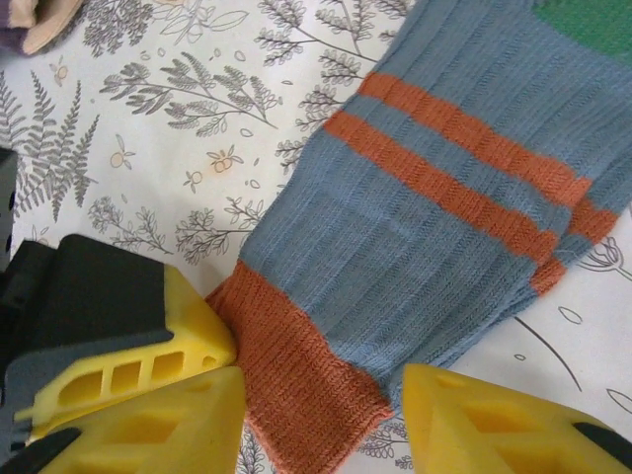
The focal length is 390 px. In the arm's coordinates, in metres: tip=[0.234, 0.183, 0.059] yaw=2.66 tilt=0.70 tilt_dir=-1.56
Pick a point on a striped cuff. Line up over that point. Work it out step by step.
Striped cuff: at (314, 405)
Going straight down, the gripper lands at: (362, 361)
Error right in the image ≈ -0.018 m
Error up in the image ≈ -0.015 m
Image right, in the arm's axes = (cos(yaw), sin(yaw)) = (cos(2.66), sin(2.66)) = (-0.886, 0.463)
Image up, in the arm's axes = (-sin(yaw), cos(yaw)) = (-0.463, -0.886)
Move = error right · image right + error up · image up = -0.018 · (-0.886, 0.463) + (-0.015) · (-0.463, -0.886) = (0.023, 0.005) m
Target = tip + move = (0.234, 0.183) + (0.023, 0.005) = (0.257, 0.188) m
Length of the move = √(0.023² + 0.005²) = 0.024 m
Already lined up (within 0.02 m)? 0.024 ≥ 0.02, so no
